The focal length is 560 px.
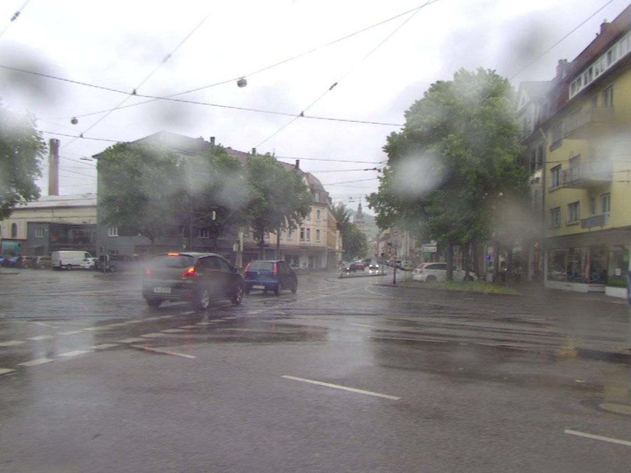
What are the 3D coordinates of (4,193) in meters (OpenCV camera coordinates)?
(-35.68, -4.82, 60.58)

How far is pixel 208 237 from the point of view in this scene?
73.1 metres

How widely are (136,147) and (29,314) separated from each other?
4743 centimetres

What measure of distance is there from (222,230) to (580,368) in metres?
59.2

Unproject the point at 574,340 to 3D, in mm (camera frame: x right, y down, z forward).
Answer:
(4503, 1761, 10216)

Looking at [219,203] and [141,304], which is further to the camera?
[219,203]

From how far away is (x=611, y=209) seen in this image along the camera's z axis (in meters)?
30.7

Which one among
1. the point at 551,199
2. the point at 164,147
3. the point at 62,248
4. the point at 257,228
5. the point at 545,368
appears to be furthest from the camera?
the point at 257,228

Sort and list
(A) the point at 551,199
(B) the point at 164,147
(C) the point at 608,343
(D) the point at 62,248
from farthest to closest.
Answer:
(D) the point at 62,248
(B) the point at 164,147
(A) the point at 551,199
(C) the point at 608,343

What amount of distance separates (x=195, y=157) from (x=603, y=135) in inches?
1744

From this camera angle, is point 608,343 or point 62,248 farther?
point 62,248

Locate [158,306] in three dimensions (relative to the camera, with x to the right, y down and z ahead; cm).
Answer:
(-430, 182, 1472)

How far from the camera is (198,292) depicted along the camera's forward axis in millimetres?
14843

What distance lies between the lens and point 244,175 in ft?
215

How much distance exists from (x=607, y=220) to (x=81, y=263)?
54933 mm

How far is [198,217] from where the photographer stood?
63.8 meters

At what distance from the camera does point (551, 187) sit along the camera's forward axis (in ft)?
132

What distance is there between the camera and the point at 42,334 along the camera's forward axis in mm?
8924

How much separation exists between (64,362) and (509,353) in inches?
266

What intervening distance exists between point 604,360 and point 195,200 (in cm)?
5727

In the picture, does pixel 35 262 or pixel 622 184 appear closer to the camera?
pixel 622 184

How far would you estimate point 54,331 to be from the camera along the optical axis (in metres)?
9.26

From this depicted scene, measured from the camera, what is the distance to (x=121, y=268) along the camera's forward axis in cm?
5579
